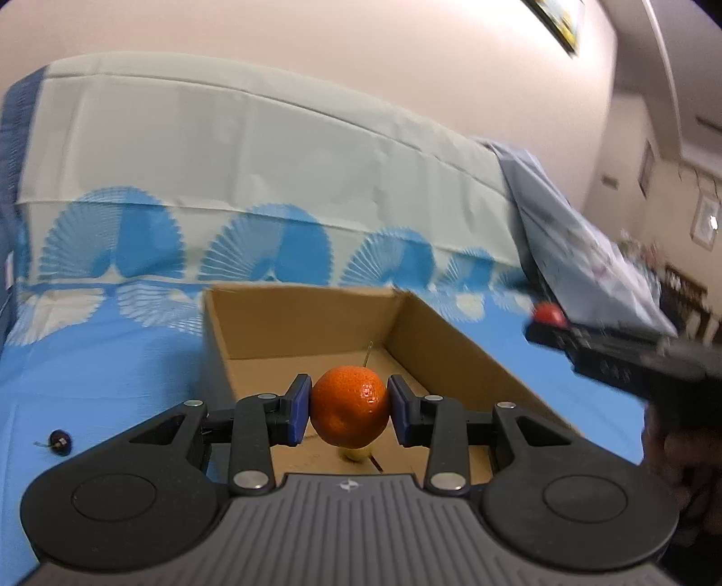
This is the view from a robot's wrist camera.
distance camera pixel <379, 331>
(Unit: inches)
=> 19.4 in
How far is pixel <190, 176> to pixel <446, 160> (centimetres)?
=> 61.0 cm
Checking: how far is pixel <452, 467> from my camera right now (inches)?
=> 2.6 in
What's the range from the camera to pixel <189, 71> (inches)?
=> 16.7 in
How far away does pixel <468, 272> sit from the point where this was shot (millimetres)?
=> 945 mm
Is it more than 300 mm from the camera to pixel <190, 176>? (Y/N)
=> Y
